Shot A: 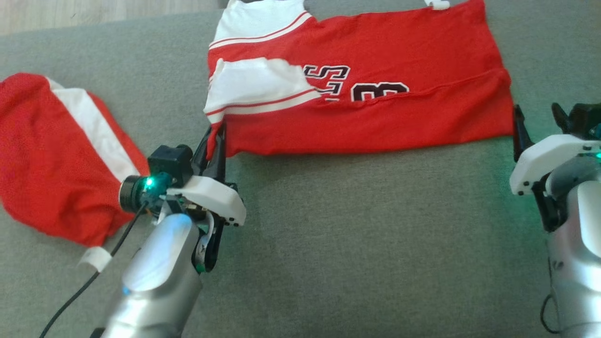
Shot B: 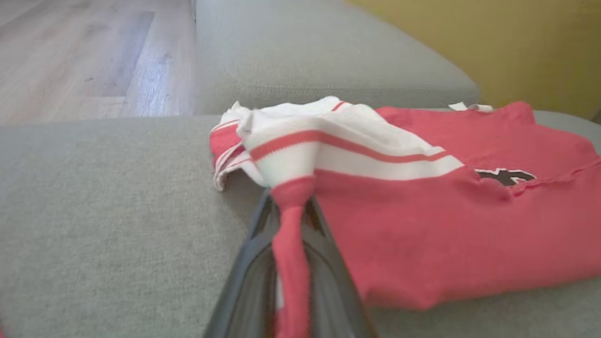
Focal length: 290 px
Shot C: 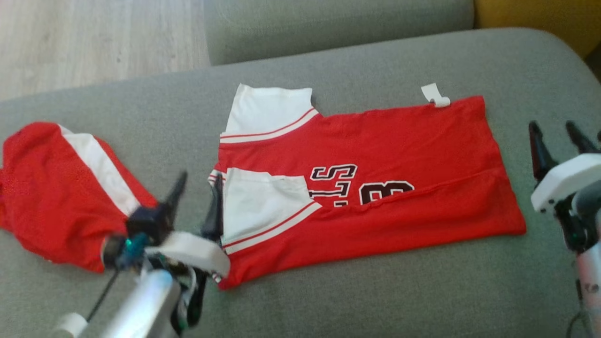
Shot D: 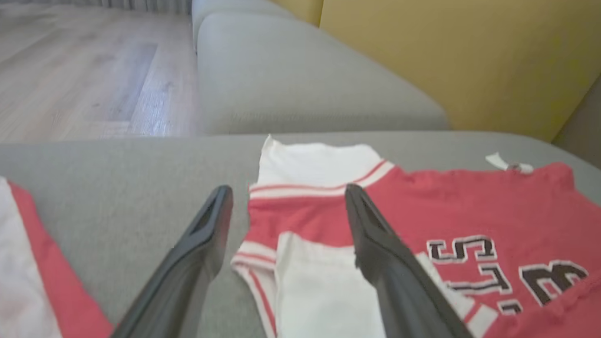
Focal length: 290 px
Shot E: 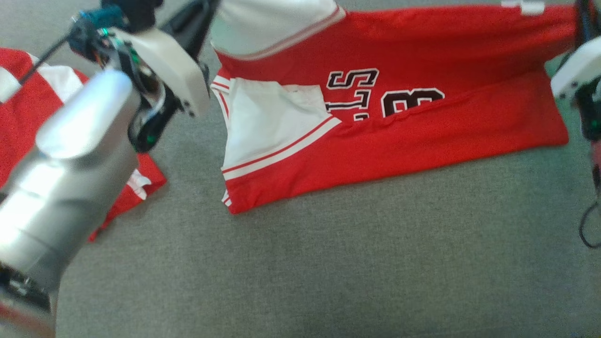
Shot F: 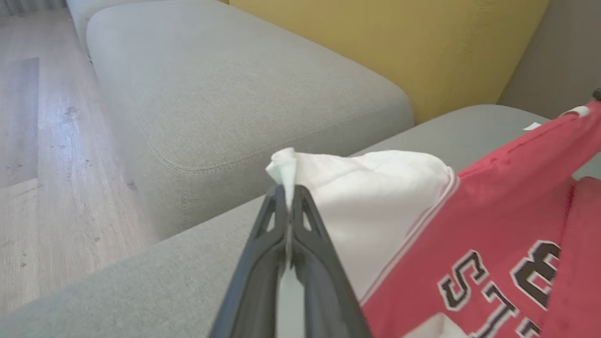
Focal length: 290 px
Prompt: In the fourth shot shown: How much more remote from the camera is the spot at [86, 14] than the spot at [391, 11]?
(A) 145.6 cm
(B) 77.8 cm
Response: A

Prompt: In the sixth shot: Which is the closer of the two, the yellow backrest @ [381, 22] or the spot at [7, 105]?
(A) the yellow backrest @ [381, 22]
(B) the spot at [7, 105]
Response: A

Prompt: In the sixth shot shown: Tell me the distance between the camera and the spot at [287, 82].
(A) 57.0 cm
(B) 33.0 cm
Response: A

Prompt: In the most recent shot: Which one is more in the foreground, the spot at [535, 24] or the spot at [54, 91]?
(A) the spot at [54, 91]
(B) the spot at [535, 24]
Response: B

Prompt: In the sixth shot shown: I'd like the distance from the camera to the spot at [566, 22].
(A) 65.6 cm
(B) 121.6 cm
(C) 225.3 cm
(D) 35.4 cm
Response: A

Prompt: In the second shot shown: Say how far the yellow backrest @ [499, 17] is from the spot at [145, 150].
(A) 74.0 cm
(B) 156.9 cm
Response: A

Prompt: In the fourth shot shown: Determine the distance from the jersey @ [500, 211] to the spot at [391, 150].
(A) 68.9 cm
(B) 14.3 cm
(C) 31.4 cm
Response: B

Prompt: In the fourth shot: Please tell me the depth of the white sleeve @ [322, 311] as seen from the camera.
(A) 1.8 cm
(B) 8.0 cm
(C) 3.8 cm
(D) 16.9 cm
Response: D

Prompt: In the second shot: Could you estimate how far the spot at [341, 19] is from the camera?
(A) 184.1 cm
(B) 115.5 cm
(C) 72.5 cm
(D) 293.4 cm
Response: C

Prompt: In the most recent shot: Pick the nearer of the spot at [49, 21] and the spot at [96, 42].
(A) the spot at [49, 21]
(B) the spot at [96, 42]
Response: B

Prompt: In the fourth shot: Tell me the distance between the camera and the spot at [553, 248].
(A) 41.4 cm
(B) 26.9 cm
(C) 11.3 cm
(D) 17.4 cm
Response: B

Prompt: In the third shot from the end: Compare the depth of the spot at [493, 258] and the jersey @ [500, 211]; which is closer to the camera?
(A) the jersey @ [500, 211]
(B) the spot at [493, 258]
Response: B

